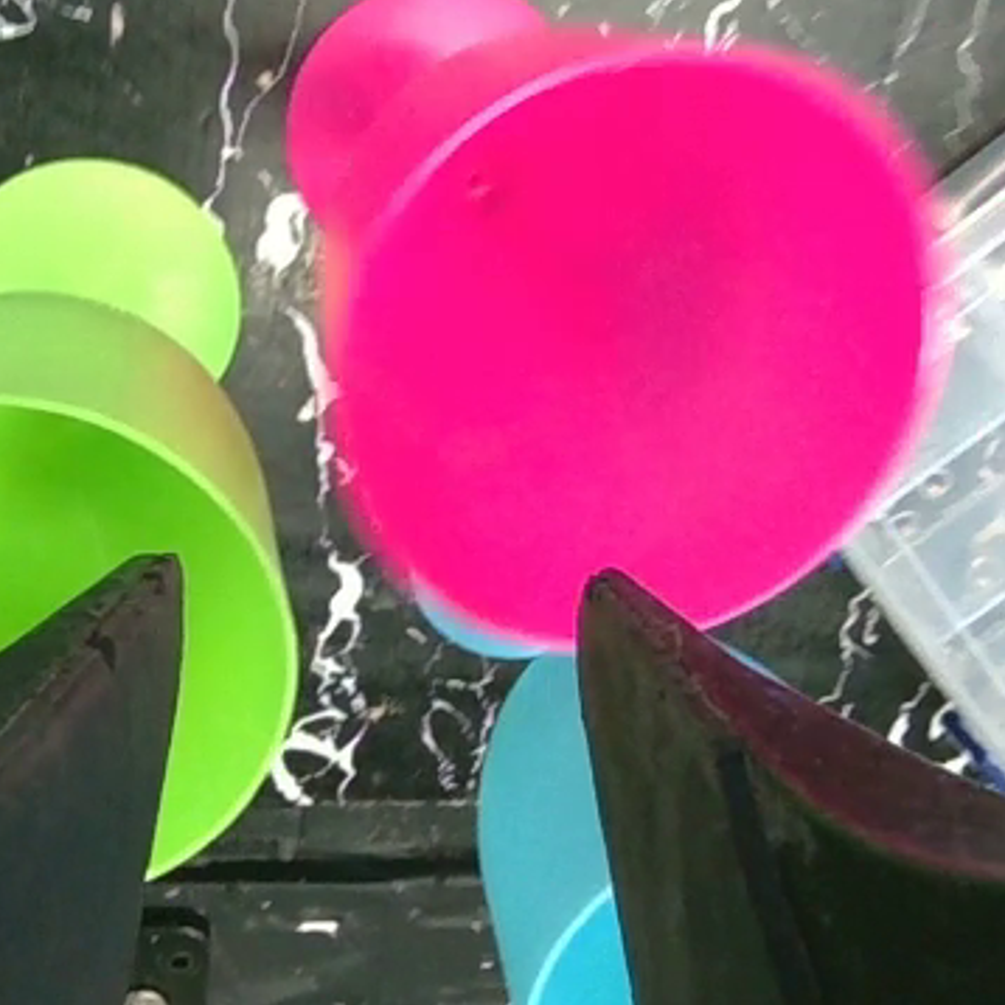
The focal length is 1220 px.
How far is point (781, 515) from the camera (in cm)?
17.5
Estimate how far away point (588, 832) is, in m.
0.206
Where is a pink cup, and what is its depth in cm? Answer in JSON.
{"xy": [635, 279], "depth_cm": 20.9}
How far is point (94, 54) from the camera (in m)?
0.288
